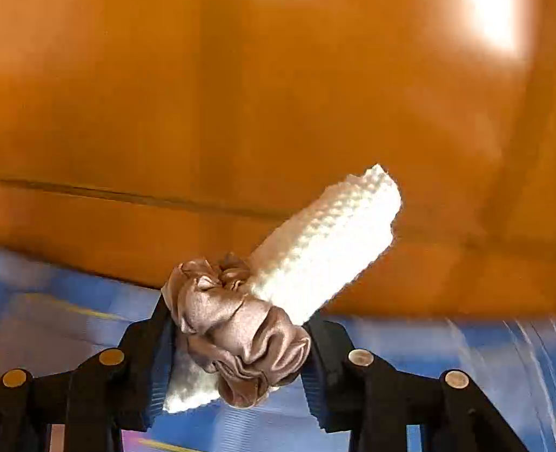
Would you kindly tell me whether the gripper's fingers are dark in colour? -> Yes, they are dark.
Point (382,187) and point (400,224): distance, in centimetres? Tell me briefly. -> Point (382,187) and point (400,224) are 32 centimetres apart.
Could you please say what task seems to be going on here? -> Gripping a banded cloth roll
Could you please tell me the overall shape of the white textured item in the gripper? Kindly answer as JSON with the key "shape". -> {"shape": "elongated roll"}
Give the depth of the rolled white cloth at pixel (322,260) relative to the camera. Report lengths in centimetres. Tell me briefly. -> The camera sees the rolled white cloth at pixel (322,260) at a depth of 10 centimetres.
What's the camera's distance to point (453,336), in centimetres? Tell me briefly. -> Point (453,336) is at a depth of 47 centimetres.
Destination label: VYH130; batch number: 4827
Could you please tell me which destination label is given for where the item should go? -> VYH130
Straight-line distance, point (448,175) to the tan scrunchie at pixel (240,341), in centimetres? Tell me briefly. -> As the crow flies, point (448,175) to the tan scrunchie at pixel (240,341) is 36 centimetres.
